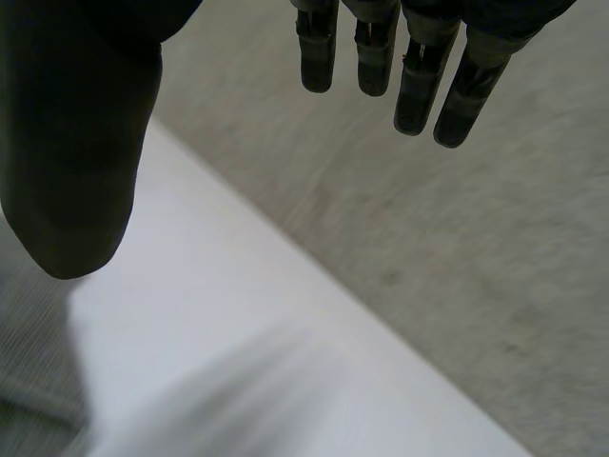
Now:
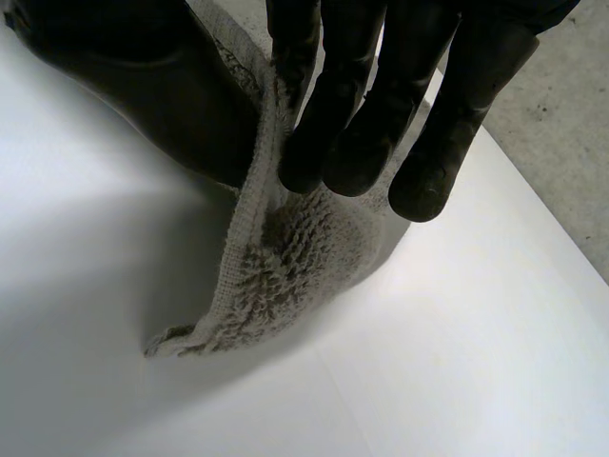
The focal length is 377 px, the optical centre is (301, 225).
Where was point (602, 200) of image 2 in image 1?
[463, 345]
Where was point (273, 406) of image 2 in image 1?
out of view
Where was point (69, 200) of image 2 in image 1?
out of view
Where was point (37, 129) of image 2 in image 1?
out of view
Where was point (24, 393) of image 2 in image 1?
out of view
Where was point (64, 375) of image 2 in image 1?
out of view
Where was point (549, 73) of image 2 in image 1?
[387, 245]
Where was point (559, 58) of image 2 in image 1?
[390, 232]
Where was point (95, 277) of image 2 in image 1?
out of view
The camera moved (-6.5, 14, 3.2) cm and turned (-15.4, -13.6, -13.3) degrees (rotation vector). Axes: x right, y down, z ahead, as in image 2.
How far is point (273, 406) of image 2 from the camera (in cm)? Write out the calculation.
Same point in image 1: out of view, so can't triangulate
Estimated depth ≈ 14.1 cm
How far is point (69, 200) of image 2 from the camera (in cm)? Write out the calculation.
Same point in image 1: out of view, so can't triangulate
Estimated depth ≈ 13.6 cm
